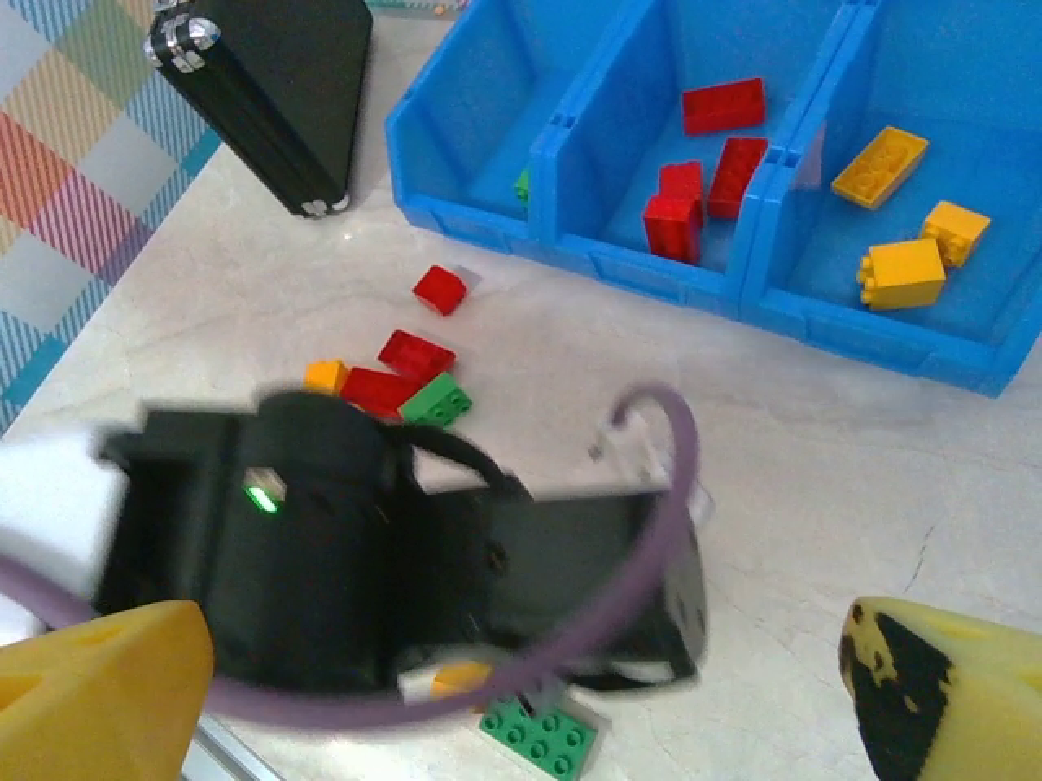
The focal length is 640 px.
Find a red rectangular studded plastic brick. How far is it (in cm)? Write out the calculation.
Pixel: (725, 106)
Opposite edges: (683, 115), (765, 100)
Apparent size = √((765 − 683)² + (115 − 100)²) = 83 px
True size ≈ 6.4 cm
Distance = focal length × true size / apparent size = 640 × 6.4 / 83 = 49.3 cm
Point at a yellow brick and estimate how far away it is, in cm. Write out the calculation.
Pixel: (888, 161)
Opposite edges: (864, 149), (900, 185)
Apparent size = √((900 − 864)² + (185 − 149)²) = 51 px
True size ≈ 3.8 cm
Distance = focal length × true size / apparent size = 640 × 3.8 / 51 = 47.7 cm
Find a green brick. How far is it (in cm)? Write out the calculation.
Pixel: (440, 402)
Opposite edges: (422, 390), (448, 423)
Apparent size = √((448 − 422)² + (423 − 390)²) = 42 px
True size ≈ 3.3 cm
Distance = focal length × true size / apparent size = 640 × 3.3 / 42 = 50.3 cm
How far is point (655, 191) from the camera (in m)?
0.531
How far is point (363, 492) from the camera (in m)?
0.174
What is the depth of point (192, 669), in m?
0.090
